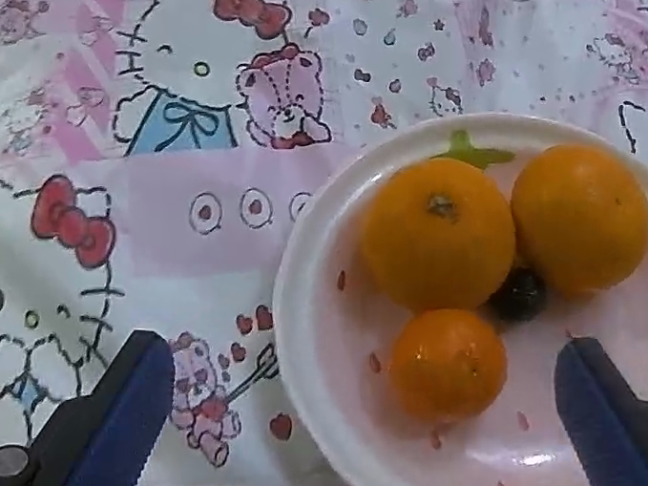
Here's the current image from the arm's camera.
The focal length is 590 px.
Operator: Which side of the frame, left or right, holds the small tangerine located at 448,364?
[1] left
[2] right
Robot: [2]
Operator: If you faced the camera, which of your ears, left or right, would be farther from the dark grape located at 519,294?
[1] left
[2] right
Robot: [2]
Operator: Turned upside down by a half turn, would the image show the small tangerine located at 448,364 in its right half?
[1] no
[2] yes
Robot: [1]
